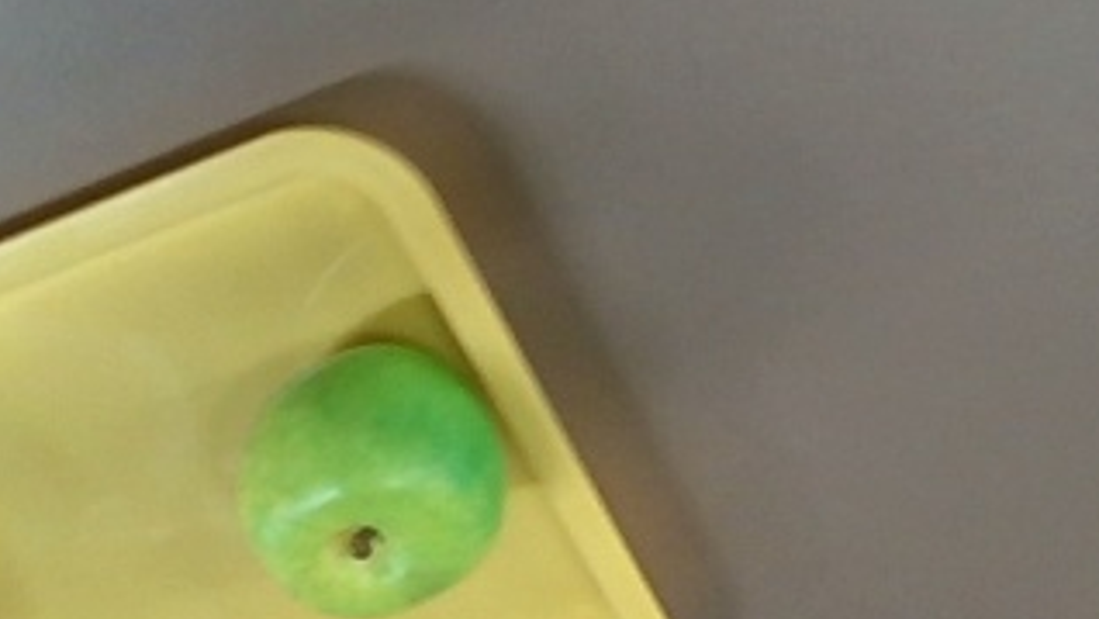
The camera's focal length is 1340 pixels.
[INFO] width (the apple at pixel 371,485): 7.9 centimeters
